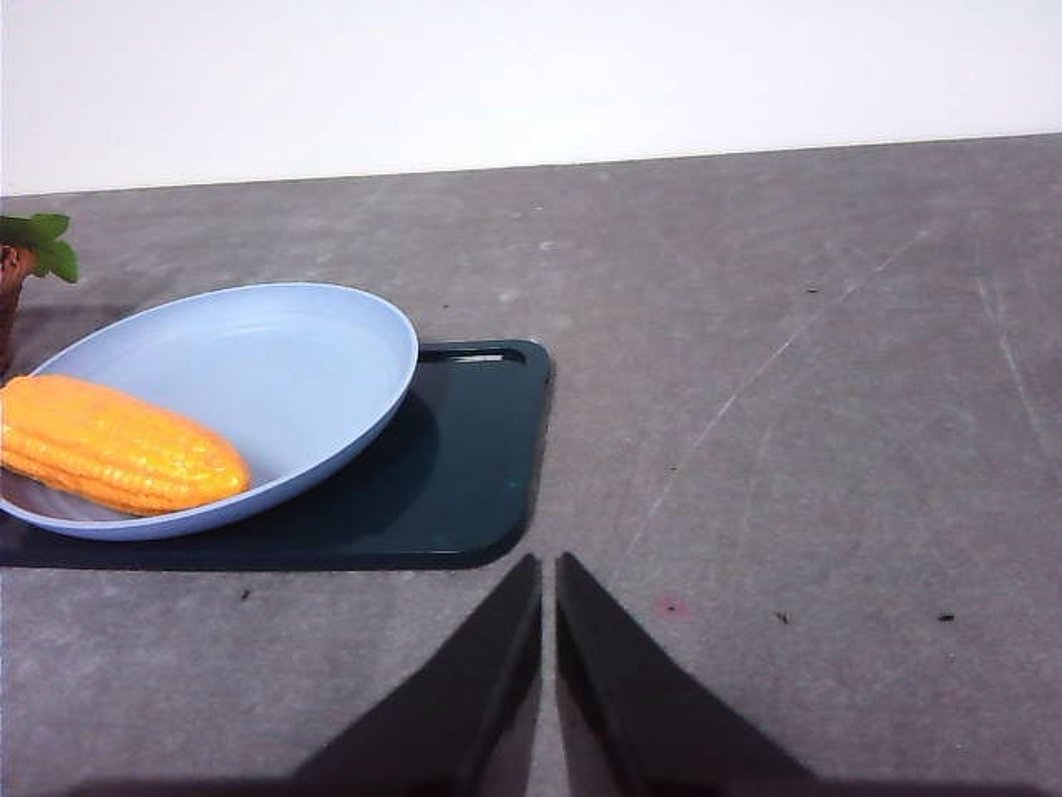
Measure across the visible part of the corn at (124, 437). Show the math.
True size ≈ 4.6 cm
Opposite edges: (101, 503), (139, 399)
Apparent size = √((139 − 101)² + (503 − 399)²) = 111 px
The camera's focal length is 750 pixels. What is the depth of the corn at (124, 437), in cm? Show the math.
Depth = focal length × true size ÷ apparent size = 750 × 4.6 ÷ 111 = 31.1 cm
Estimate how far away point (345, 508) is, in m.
0.319
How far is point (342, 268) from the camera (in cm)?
54.6
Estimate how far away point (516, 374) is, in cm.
39.8
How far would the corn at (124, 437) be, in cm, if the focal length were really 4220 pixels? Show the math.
Depth = focal length × true size ÷ apparent size = 4220 × 4.6 ÷ 111 = 174.9 cm
